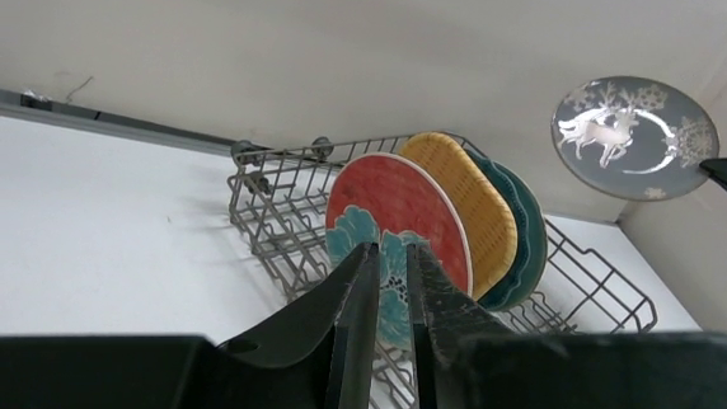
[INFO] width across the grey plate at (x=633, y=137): 0.189 m.
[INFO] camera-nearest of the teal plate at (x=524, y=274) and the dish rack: The teal plate.
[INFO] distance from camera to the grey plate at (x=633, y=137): 0.637 m.
